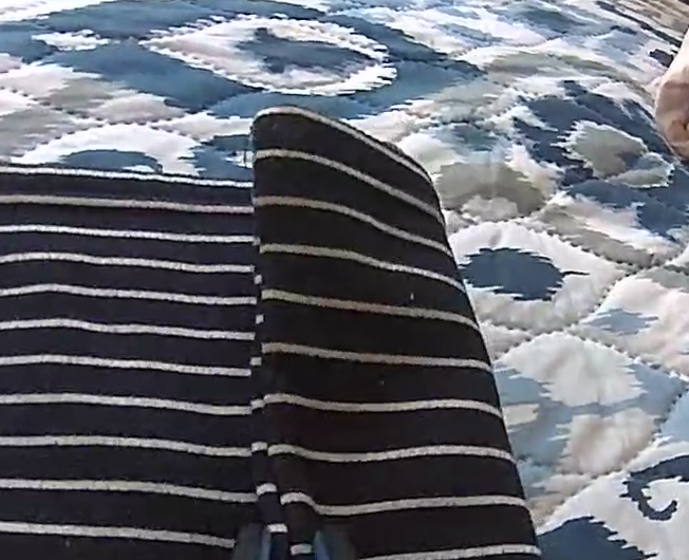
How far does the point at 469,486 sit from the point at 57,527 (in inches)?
3.34

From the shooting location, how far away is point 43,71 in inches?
9.73

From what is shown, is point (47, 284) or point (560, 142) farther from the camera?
point (560, 142)

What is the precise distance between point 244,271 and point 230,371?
0.032m

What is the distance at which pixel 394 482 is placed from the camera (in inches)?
6.18

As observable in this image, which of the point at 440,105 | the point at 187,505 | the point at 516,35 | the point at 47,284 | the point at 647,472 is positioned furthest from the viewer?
the point at 516,35

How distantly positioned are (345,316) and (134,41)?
154 mm

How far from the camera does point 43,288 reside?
175mm

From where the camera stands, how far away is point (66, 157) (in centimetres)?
22.0

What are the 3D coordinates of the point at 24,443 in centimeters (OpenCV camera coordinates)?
(-6.4, 3.2, 14.7)

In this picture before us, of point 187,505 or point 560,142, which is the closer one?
point 187,505

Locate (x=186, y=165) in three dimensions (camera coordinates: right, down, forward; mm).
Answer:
(-47, -35, 233)

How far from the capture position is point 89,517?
140 mm

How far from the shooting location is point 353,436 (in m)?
0.162

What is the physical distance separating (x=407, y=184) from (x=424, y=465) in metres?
0.075

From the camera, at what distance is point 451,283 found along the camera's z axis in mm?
195

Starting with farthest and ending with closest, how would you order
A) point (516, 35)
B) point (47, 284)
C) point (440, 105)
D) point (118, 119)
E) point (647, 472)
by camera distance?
point (516, 35) → point (440, 105) → point (118, 119) → point (647, 472) → point (47, 284)

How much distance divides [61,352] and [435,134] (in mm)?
162

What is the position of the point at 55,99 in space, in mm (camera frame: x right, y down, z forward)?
(-92, -60, 239)

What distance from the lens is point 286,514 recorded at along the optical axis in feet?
0.479

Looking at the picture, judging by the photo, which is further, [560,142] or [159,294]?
[560,142]

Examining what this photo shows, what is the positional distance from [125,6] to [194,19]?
2.9 cm

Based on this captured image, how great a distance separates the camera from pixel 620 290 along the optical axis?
0.249 m
